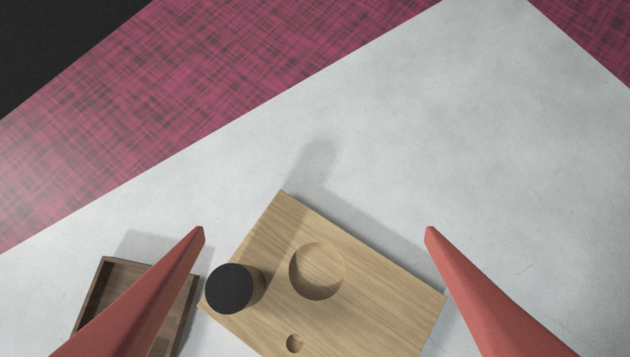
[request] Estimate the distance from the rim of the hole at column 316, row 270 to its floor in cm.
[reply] 0.6
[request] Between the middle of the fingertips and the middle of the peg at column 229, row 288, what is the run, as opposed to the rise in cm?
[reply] 5.9
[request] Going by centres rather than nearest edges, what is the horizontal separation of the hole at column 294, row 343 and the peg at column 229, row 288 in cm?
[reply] 5.5
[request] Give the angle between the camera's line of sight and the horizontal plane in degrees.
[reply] 72
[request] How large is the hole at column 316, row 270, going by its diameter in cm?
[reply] 4.4
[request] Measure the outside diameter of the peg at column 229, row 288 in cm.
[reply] 3.0
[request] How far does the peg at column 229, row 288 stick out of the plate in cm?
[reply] 4.9
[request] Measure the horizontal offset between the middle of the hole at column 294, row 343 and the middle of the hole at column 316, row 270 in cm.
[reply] 5.4
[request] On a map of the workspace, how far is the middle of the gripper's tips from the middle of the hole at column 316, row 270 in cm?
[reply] 1.4
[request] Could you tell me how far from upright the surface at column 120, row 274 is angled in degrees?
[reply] 90
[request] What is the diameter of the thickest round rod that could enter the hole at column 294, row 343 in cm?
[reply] 1.3
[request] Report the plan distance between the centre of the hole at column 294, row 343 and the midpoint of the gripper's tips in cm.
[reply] 6.7
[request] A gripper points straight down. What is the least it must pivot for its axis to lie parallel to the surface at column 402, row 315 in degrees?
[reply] 90
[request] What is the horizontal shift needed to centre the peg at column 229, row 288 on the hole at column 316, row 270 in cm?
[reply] 5.5
